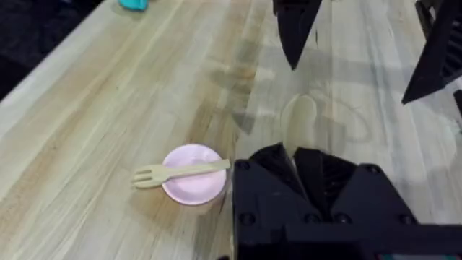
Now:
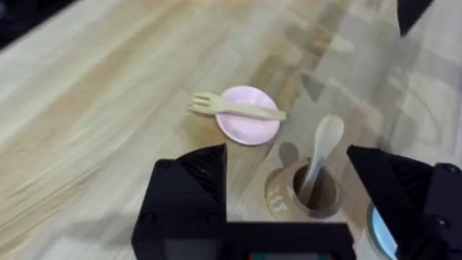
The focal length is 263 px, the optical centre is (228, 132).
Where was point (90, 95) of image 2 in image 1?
[23, 207]
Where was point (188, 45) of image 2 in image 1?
[117, 121]
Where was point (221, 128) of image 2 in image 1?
[170, 195]
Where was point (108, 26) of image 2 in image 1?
[29, 127]
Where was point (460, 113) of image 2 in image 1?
[382, 106]
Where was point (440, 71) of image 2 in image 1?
[355, 73]
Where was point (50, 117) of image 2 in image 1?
out of view
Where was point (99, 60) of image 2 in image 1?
[25, 166]
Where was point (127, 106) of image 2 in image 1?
[67, 205]
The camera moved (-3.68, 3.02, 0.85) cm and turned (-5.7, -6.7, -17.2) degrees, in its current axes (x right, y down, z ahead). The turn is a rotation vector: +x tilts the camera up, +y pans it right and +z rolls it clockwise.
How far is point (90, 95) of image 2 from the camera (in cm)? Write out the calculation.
Match in image 1: (23, 207)
Lens distortion: small
Without the rotation = (23, 207) rotated by (5.7, 6.7, 17.2) degrees = (62, 122)
Disparity in x = 62 - 90 = -28 px
Pixels from centre = 62 - 228 = -166 px
Depth = (focal length * move right - pixels from centre * move ahead) / disparity = (263 * (-3.68) - (-166) * 0.85) / (-28) = (-967.84 - (-141.1)) / (-28) = -826.74 / (-28) = 29.5 cm
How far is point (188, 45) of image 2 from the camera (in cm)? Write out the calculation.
Match in image 1: (117, 121)
Lens distortion: small
Without the rotation = (117, 121) rotated by (5.7, 6.7, 17.2) degrees = (162, 69)
Disparity in x = 162 - 188 = -26 px
Pixels from centre = 162 - 228 = -66 px
Depth = (focal length * move right - pixels from centre * move ahead) / disparity = (263 * (-3.68) - (-66) * 0.85) / (-26) = (-967.84 - (-56.1)) / (-26) = -911.74 / (-26) = 35.1 cm
